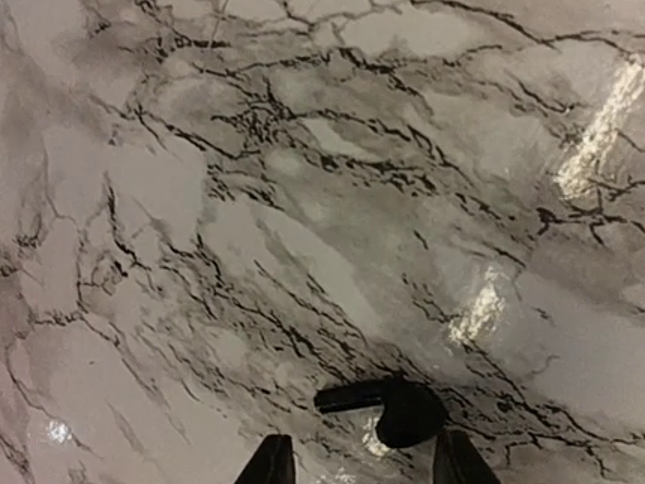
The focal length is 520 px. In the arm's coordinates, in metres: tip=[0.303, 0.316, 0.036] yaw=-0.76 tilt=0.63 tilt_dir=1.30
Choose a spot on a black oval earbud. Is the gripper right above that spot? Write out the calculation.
Black oval earbud: pixel (414, 415)
Going straight down, the gripper lands at: (396, 422)
Gap right in the image ≈ 0.005 m
Gap up in the image ≈ 0.002 m
Image right, in the arm's axes = (cos(yaw), sin(yaw)) = (cos(-0.76), sin(-0.76)) = (0.725, -0.689)
Image up, in the arm's axes = (-sin(yaw), cos(yaw)) = (0.689, 0.725)
Move = gap right × image right + gap up × image up = 0.005 × (0.725, -0.689) + 0.002 × (0.689, 0.725) = (0.005, -0.002) m
Goal = tip + move = (0.303, 0.316) + (0.005, -0.002) = (0.308, 0.314) m
Distance to move = √(0.005² + (-0.002)²) = 0.005 m
Lined up (within 0.02 m)? 0.005 < 0.02, so yes
